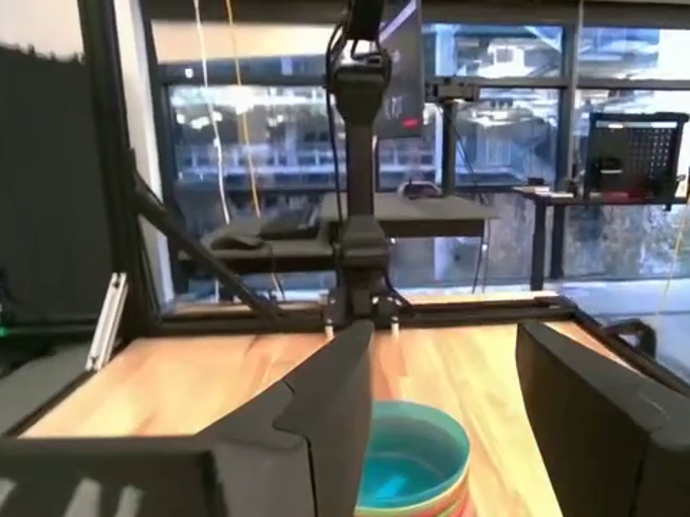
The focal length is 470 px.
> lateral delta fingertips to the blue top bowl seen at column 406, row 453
1.1 cm left, roughly.
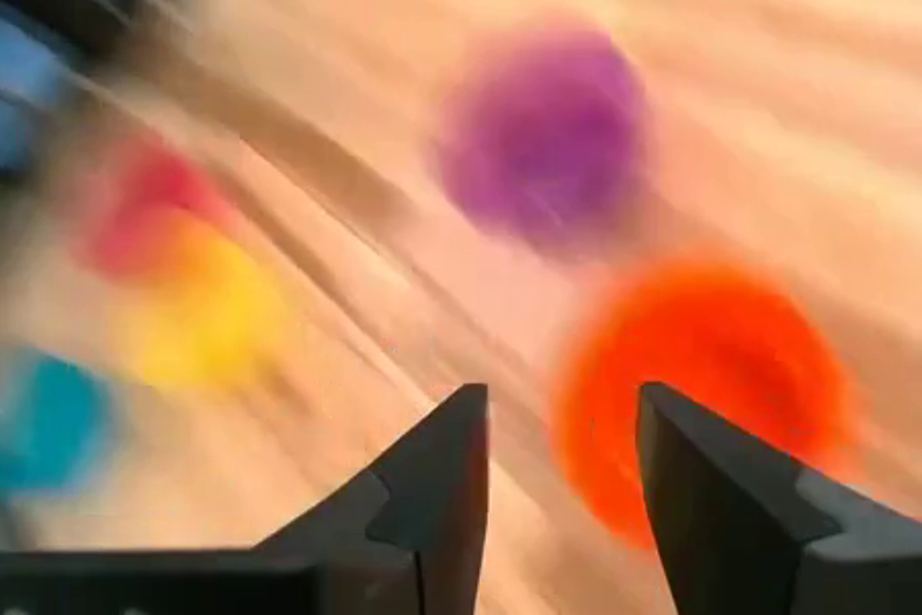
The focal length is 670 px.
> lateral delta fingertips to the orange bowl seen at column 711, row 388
8.5 cm right, roughly.
